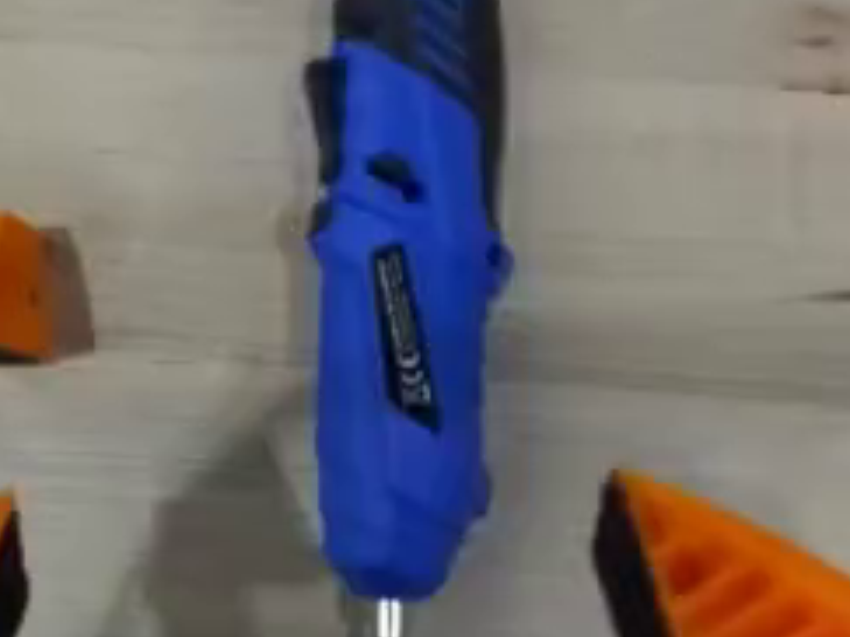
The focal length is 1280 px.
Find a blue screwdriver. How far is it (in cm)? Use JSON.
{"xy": [407, 85], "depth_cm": 34.5}
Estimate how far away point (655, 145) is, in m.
0.381
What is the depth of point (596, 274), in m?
0.382
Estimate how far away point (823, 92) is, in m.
0.379
